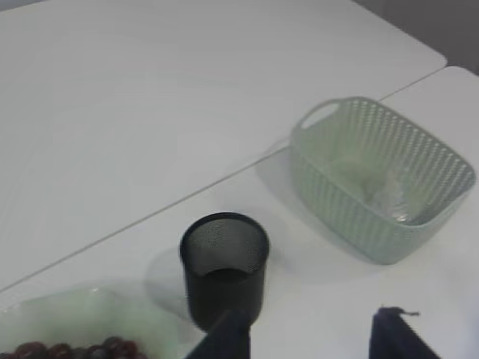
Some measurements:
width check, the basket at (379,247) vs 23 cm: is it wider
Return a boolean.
False
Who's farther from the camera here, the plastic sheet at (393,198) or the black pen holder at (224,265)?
plastic sheet
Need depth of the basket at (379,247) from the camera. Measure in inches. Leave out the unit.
21.3
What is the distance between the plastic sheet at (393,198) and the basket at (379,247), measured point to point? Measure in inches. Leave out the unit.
4.0
